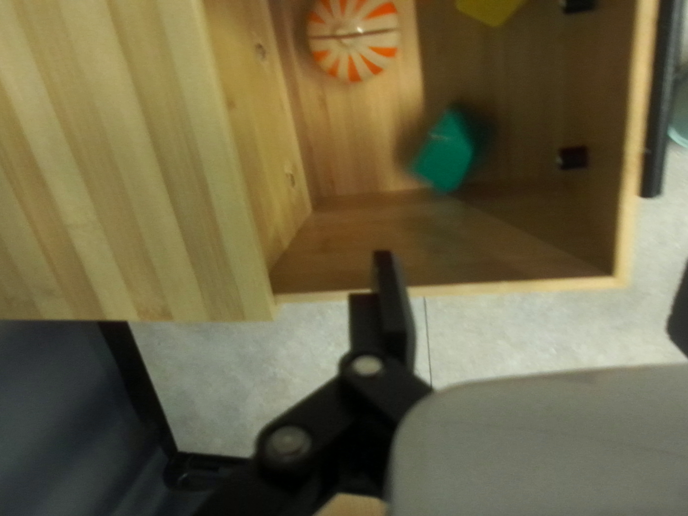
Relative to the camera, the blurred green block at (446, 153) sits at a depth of 320 mm.
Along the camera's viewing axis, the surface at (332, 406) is 106 mm out.
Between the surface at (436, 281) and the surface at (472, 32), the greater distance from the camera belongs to the surface at (472, 32).
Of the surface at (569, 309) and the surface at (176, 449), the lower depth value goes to the surface at (569, 309).
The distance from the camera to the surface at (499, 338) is 424 mm.
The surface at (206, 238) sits 249 mm from the camera.
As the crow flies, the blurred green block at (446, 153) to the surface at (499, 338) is 181 mm.
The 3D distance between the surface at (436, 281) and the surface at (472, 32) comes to 168 mm.
